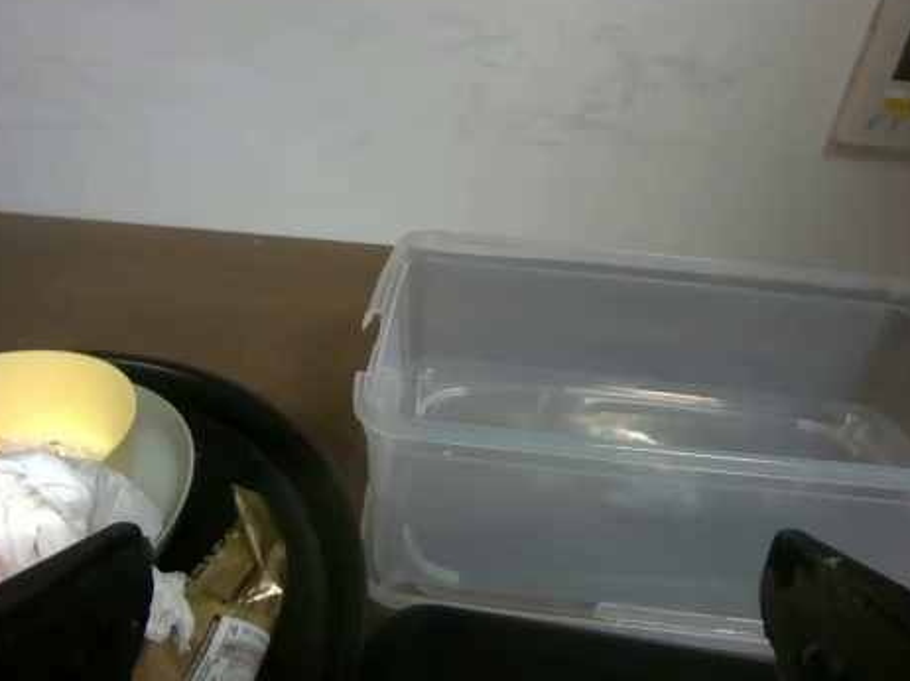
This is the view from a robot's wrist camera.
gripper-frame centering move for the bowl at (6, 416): left 23 cm, down 10 cm
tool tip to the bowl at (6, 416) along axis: 20 cm
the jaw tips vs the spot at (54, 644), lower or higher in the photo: higher
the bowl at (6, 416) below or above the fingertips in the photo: above
